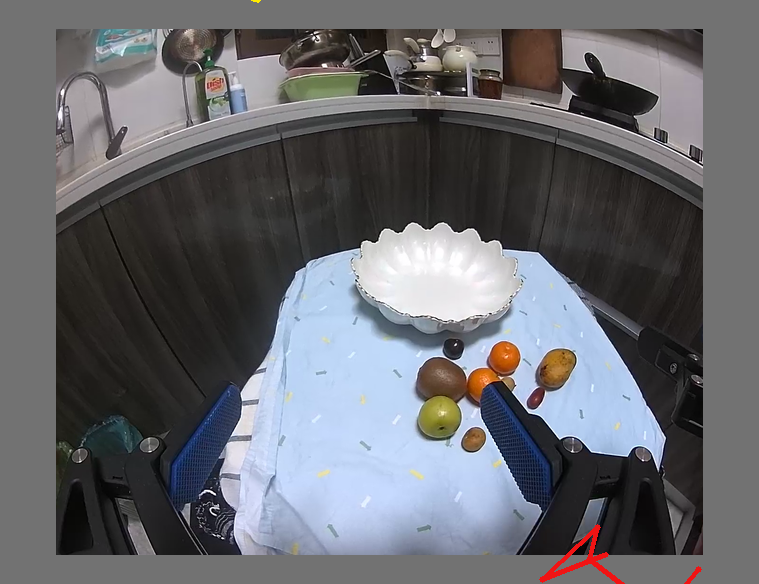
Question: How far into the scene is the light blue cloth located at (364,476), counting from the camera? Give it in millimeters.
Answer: Approximately 264 mm

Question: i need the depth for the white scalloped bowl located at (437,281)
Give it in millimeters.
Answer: Approximately 540 mm

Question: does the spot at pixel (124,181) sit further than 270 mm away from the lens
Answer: Yes

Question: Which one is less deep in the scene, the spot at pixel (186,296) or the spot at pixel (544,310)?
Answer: The spot at pixel (544,310)

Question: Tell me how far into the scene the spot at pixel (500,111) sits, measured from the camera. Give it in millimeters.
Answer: Approximately 537 mm

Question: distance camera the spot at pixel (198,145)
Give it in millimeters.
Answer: Approximately 411 mm

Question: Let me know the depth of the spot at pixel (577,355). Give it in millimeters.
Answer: Approximately 375 mm

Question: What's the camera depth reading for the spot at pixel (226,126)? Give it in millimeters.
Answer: Approximately 423 mm

